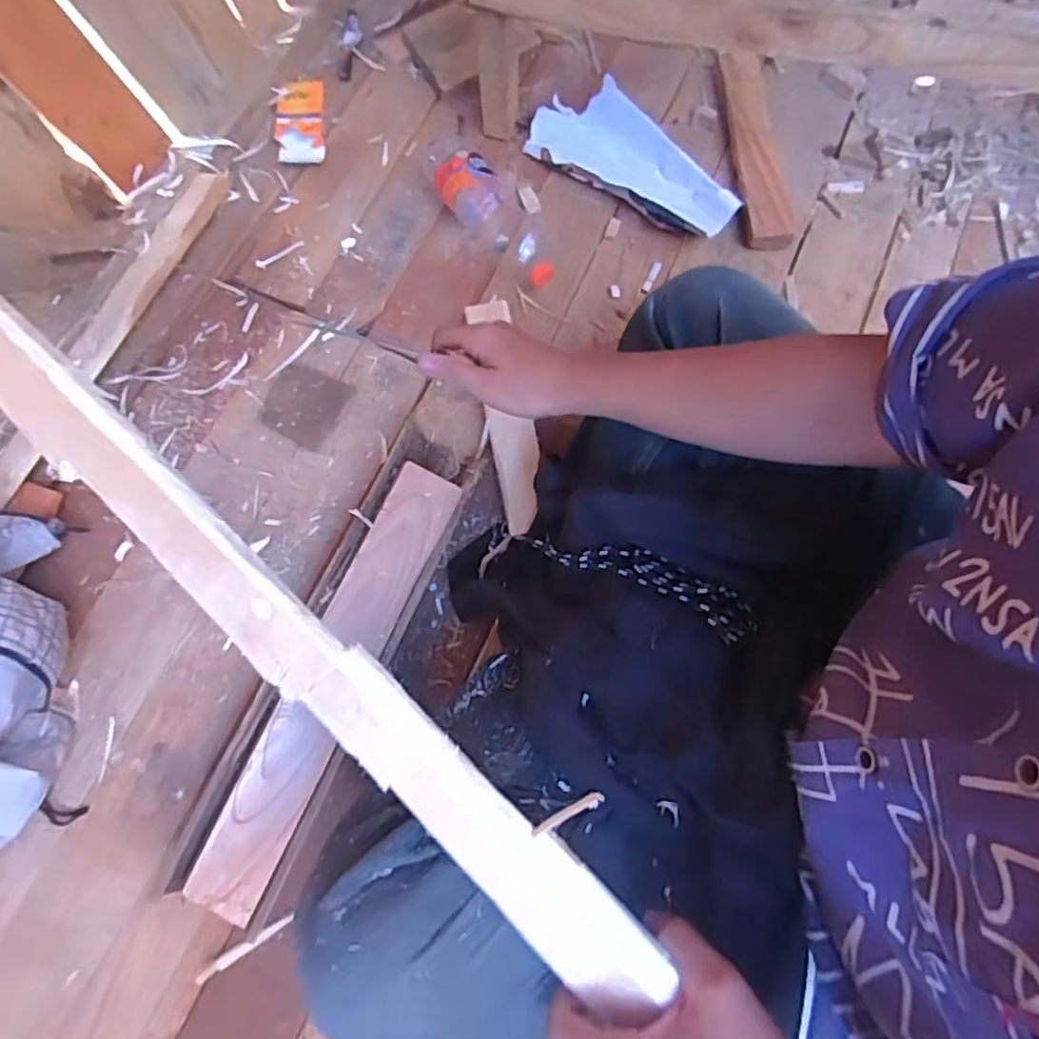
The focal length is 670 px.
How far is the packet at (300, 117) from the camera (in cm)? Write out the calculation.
Edge pixels: (299, 81), (301, 166)
Actual size ≈ 10.3 cm
Size in pixels = sqrt((301 - 299)^2 + (166 - 81)^2) = 85 px
Depth = focal length * actual size / size in pixels = 670 * 10.3 / 85 = 81.2 cm
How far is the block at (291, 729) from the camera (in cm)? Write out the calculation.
Edge pixels: (437, 474), (211, 913)
Actual size ≈ 42.8 cm
Size in pixels = sqrt((437 - 211)^2 + (913 - 474)^2) = 494 px
Depth = focal length * actual size / size in pixels = 670 * 42.8 / 494 = 58.0 cm
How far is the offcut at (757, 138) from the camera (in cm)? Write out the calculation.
Edge pixels: (737, 50), (773, 251)
Actual size ≈ 24.2 cm
Size in pixels = sqrt((773 - 737)^2 + (251 - 50)^2) = 204 px
Depth = focal length * actual size / size in pixels = 670 * 24.2 / 204 = 79.5 cm
